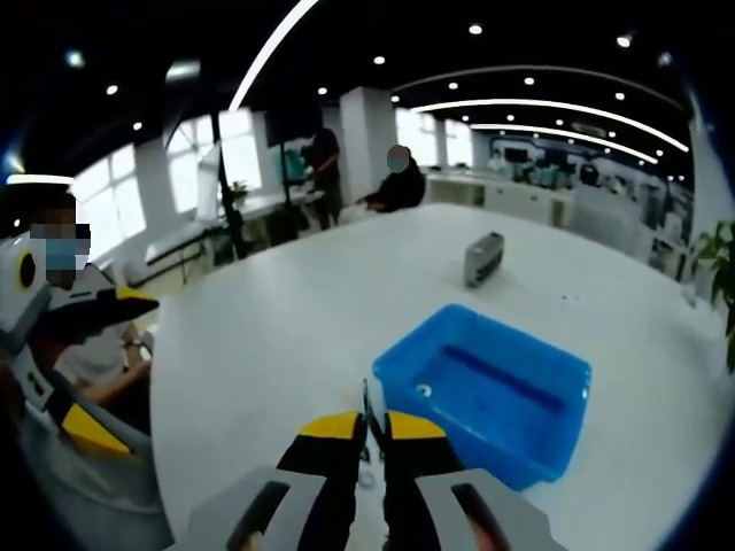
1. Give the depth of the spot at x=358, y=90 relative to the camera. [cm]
about 247cm
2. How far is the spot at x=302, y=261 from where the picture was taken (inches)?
about 22in
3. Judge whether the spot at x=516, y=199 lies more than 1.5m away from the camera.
yes
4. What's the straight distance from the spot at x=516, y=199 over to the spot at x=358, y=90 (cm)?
about 250cm
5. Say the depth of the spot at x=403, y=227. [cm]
about 72cm
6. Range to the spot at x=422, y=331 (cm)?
about 23cm
